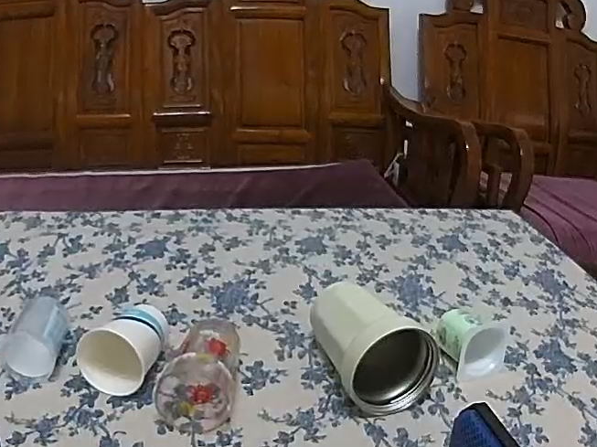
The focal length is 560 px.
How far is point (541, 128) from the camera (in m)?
1.554
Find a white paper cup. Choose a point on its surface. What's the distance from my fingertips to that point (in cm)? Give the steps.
Where the fingertips would meet: at (225, 401), depth ≈ 13.1 cm
White paper cup: at (118, 353), depth ≈ 50.4 cm
Ahead = object depth - fingertip depth = 50.4 - 13.1 = 37.3 cm
Right of the fingertips ≈ -9.9 cm
Down from the fingertips ≈ 5.5 cm
Total distance = sqrt(ahead^2 + right^2 + down^2) = sqrt(37.3^2 + (-9.9)^2 + 5.5^2) = 39.0 cm
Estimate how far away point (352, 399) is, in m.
0.482
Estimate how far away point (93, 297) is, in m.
0.675
